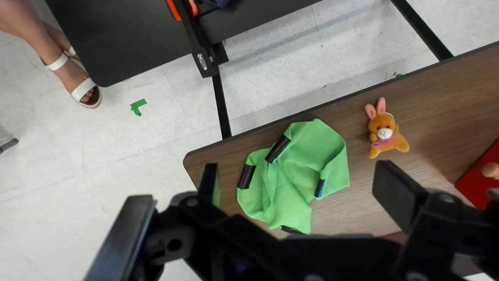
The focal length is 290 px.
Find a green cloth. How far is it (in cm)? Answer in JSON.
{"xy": [310, 161], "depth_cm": 46.9}
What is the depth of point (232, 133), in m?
1.269
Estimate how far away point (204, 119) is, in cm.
126.8
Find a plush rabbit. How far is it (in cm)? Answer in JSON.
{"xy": [387, 139], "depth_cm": 42.1}
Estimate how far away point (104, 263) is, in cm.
8.3
